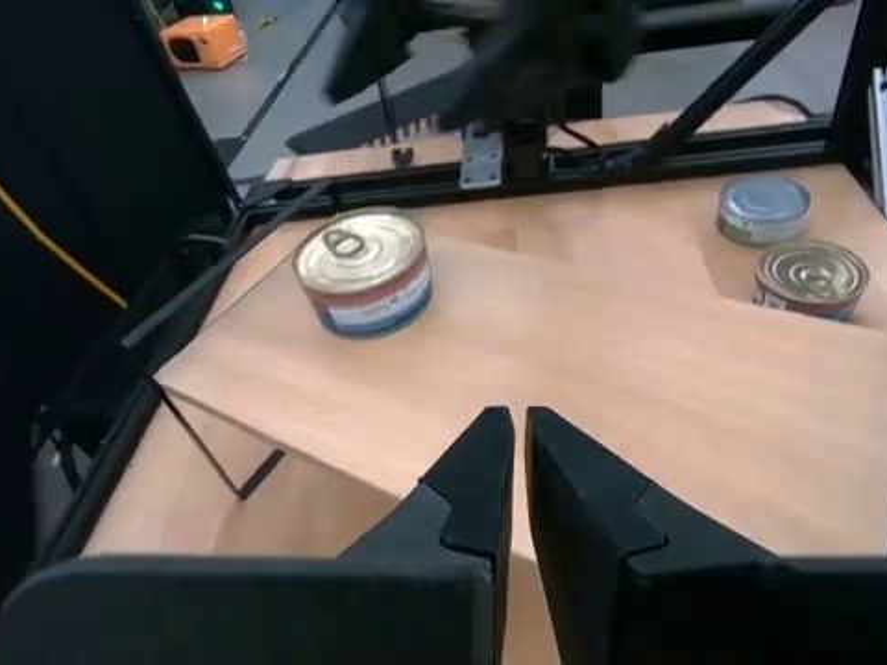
Question: Say the depth of the tin at 363,265. Tell me briefly.
Answer: Roughly 363 mm from the viewpoint.

Question: Could a parallel gripper set to 100 mm close around the tin at 363,265? Yes or no?
Answer: Yes

